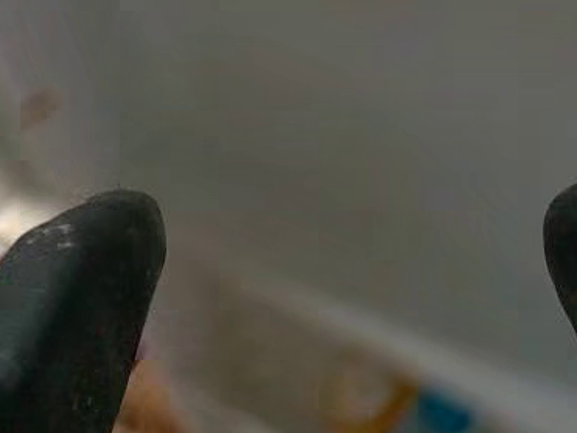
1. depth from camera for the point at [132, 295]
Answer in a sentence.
I'd say 9.0 cm.
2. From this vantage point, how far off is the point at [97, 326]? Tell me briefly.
Approximately 7.6 cm.
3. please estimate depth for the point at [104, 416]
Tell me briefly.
Around 8.2 cm.
